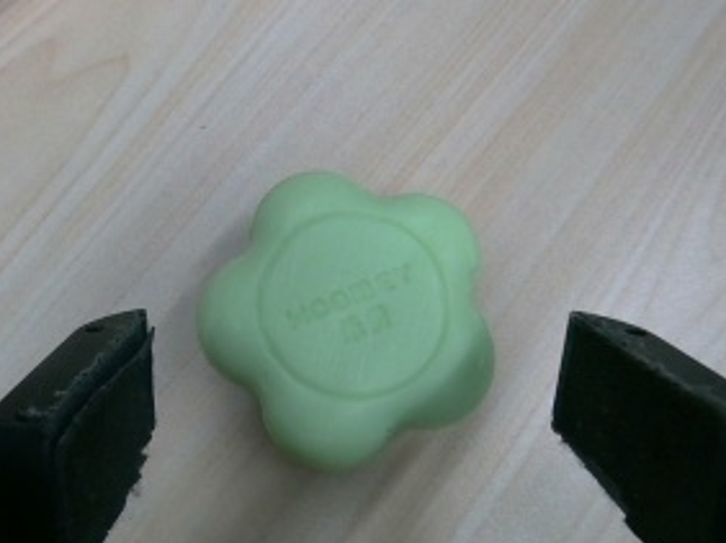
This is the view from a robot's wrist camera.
Input: In the real world, how wide is the green soap near [346, 328]? (in mm)
Output: 60
Input: How far off is the green soap near [346, 328] from whoever took this picture? (in mm)
Output: 113
